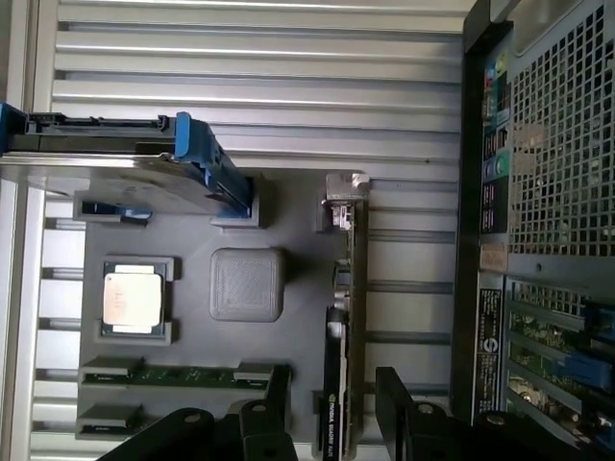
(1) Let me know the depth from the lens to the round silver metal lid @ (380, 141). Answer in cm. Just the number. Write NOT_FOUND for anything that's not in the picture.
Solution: NOT_FOUND
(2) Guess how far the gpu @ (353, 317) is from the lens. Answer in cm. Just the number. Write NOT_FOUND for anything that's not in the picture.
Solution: 22.0
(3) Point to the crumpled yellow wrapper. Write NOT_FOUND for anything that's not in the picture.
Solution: NOT_FOUND
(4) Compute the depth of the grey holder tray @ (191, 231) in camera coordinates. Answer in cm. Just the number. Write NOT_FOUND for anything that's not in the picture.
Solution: 28.4
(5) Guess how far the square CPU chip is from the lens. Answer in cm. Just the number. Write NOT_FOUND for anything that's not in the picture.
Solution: 26.8
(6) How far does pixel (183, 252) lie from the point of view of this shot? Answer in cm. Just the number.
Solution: 28.3
